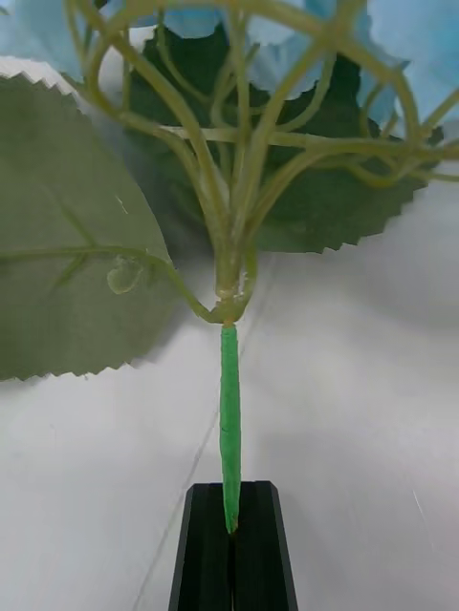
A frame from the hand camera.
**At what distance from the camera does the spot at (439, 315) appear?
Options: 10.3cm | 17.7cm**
10.3cm

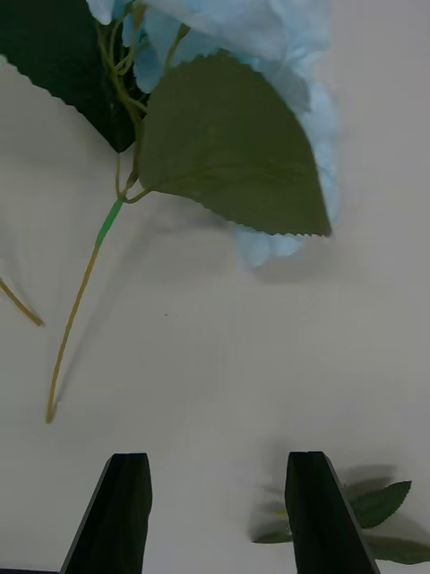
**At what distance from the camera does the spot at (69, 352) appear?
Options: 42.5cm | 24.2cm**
24.2cm

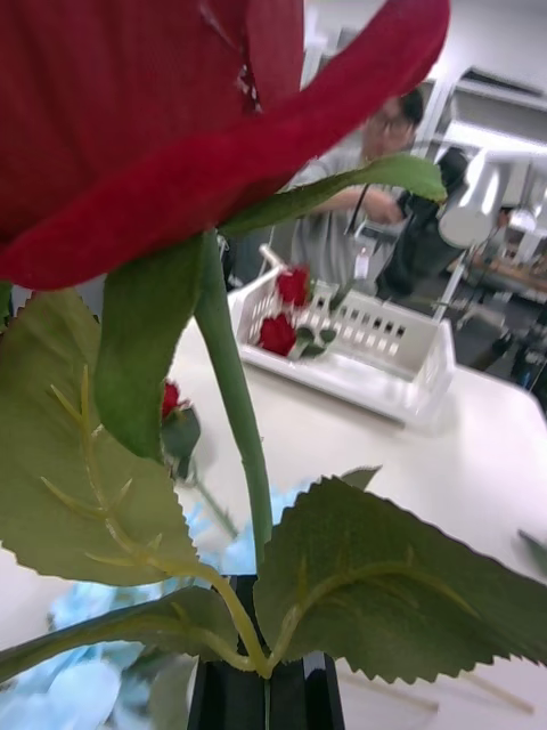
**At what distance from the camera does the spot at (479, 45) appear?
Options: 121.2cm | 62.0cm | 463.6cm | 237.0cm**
463.6cm

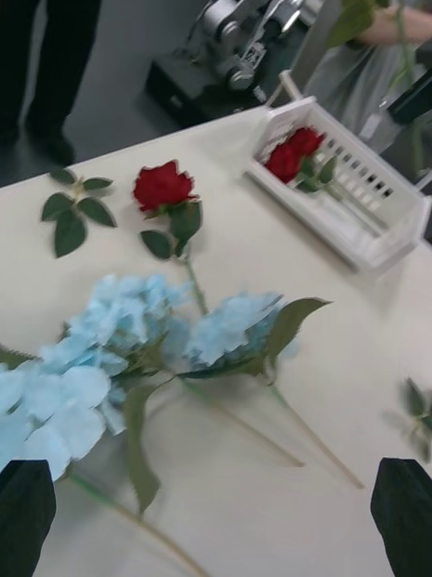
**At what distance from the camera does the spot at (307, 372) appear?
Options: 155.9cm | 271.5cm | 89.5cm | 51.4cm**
51.4cm

